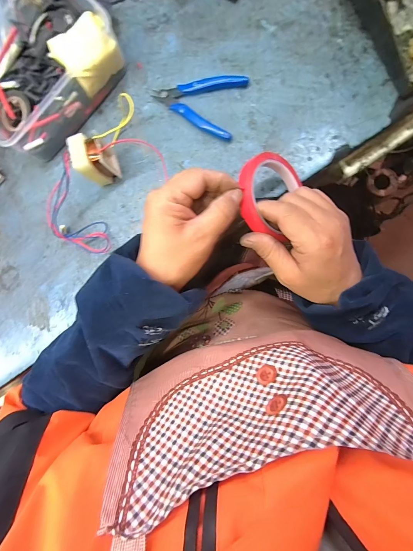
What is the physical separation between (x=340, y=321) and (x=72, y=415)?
0.991 ft

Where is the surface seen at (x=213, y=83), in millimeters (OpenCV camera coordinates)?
(9, -251, 348)

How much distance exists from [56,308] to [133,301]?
202 mm

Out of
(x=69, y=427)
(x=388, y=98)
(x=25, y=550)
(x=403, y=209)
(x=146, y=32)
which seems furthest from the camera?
(x=403, y=209)

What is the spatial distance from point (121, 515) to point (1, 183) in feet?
1.48

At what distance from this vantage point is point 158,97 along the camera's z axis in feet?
1.18

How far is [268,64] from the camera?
13.32 inches

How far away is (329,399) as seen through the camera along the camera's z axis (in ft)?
0.55

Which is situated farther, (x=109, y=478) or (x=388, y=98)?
(x=388, y=98)

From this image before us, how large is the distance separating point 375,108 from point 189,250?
0.29m

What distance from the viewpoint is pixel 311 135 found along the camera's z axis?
32.8 centimetres

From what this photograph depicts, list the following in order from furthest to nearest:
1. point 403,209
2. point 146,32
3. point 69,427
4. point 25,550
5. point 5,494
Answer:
point 403,209 → point 146,32 → point 69,427 → point 5,494 → point 25,550

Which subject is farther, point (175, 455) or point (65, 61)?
point (65, 61)

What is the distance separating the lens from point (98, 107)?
376 mm

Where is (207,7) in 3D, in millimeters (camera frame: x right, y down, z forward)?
(2, -357, 354)

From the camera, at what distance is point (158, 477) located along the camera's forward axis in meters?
0.18

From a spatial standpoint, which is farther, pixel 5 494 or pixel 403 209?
pixel 403 209

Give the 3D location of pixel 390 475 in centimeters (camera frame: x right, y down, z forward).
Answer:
(10.8, 11.7, 15.5)

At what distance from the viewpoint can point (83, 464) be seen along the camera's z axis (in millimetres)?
192

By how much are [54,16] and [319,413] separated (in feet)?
1.71

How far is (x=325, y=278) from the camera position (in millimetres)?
260

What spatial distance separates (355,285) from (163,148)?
0.954ft

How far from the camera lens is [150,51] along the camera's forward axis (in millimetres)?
368
